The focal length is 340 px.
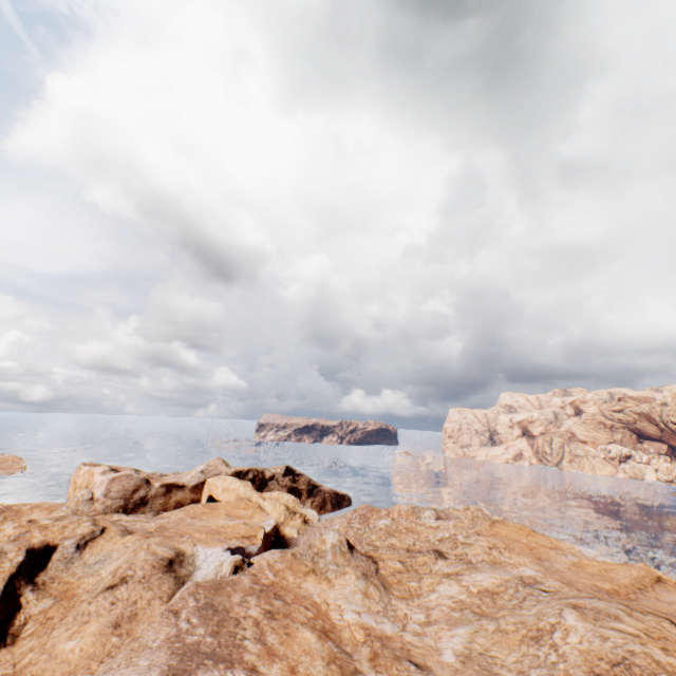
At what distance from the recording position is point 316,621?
741 inches

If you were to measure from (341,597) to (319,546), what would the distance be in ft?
14.7

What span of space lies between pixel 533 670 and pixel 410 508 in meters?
36.8

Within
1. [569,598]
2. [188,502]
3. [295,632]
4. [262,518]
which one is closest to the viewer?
[295,632]

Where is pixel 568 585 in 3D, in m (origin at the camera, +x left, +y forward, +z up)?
(-16.22, 23.75, -17.40)

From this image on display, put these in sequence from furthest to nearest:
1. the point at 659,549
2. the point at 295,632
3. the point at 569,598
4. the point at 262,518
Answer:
the point at 659,549 > the point at 262,518 > the point at 569,598 > the point at 295,632

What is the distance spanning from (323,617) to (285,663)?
5.10 m

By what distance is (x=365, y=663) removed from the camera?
16.1 metres

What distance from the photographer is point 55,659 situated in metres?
16.7

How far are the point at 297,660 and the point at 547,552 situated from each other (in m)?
24.0

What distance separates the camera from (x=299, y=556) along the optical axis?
25547 millimetres

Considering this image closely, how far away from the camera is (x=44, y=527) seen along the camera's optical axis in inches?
1118

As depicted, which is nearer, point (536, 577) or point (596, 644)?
point (596, 644)

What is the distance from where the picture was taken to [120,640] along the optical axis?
17.3 m

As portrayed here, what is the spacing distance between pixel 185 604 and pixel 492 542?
24425 millimetres

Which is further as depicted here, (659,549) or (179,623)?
(659,549)

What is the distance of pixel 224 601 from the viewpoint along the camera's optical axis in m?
18.4

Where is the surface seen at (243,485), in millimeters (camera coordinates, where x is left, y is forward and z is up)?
(14544, 52000, -22669)

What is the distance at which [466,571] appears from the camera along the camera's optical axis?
24656mm

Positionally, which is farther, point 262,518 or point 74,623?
point 262,518

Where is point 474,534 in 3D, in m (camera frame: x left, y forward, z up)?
(-12.41, 30.66, -17.87)

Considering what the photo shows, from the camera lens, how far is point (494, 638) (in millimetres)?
17703

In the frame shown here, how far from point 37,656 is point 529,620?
84.1 feet
